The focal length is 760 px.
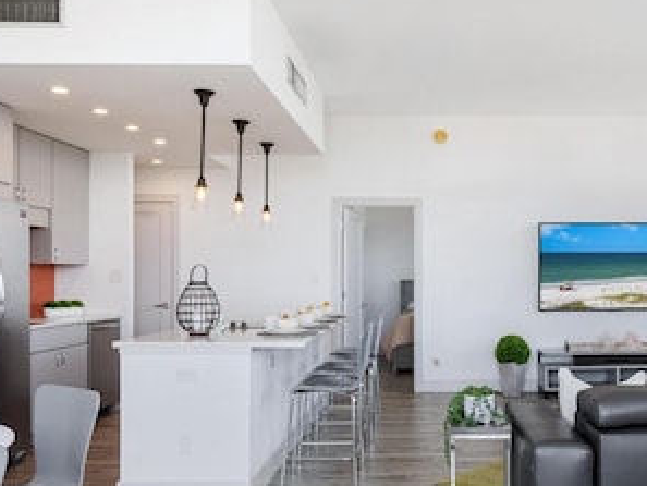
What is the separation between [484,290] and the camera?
7.66 meters

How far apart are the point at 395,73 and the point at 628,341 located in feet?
11.3

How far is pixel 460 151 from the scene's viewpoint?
7.71 metres

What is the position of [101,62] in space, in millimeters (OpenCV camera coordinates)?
(-1102, -915, 4098)

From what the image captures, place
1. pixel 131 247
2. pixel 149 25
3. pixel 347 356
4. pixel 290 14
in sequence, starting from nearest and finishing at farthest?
pixel 149 25 → pixel 290 14 → pixel 347 356 → pixel 131 247

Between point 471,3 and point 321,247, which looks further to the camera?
point 321,247

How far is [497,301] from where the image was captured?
765cm

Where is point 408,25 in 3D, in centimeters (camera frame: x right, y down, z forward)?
(57, -141, 493)

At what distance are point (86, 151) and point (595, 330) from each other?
517cm

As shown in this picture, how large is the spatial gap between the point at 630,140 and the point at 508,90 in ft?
6.08

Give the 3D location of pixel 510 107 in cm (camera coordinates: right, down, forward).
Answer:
(184, -132, 725)

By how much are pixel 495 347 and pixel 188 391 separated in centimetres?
412

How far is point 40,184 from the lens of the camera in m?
6.30

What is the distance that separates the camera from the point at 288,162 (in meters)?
7.99

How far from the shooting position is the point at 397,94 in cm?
686

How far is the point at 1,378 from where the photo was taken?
199 inches

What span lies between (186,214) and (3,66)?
407cm

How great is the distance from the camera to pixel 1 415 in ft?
16.6

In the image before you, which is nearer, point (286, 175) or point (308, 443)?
point (308, 443)

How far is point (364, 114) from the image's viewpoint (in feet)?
25.5

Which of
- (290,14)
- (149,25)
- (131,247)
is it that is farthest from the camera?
(131,247)

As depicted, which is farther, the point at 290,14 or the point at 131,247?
the point at 131,247

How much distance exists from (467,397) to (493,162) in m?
4.87
